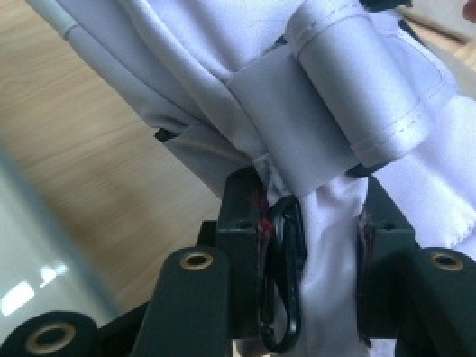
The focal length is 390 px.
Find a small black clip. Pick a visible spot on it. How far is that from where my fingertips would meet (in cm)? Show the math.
Where the fingertips would meet: at (294, 213), depth: about 11.4 cm
Small black clip: at (283, 256), depth: about 8.4 cm
Ahead = object depth - fingertip depth = 8.4 - 11.4 = -3.0 cm
Right of the fingertips: about -0.5 cm
Down from the fingertips: about 0.7 cm
Straight-line distance = sqrt(ahead^2 + right^2 + down^2) = sqrt((-3.0)^2 + (-0.5)^2 + 0.7^2) = 3.1 cm
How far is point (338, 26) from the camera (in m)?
0.071
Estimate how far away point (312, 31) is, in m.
0.072
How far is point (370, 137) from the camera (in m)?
0.072
